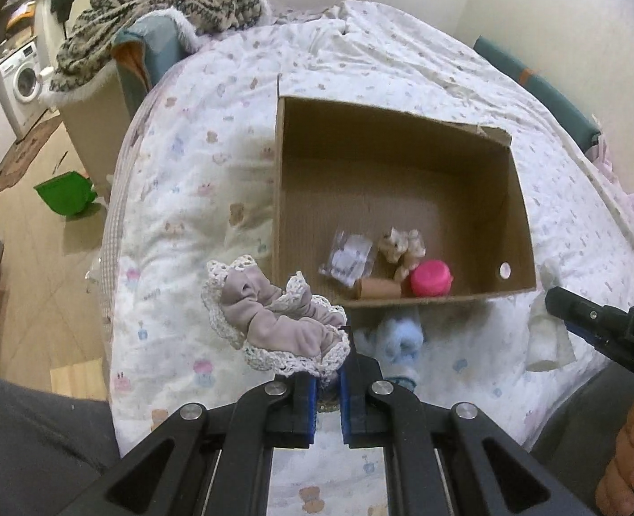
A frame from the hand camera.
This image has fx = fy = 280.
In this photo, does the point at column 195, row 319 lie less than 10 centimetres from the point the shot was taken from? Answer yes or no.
No

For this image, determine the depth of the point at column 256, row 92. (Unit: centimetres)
48.7 centimetres

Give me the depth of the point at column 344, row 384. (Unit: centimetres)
8.2 centimetres

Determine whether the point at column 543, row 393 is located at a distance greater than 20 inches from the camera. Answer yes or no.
No

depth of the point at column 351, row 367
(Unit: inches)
3.6 inches

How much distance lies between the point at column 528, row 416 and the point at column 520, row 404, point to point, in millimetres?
20 millimetres

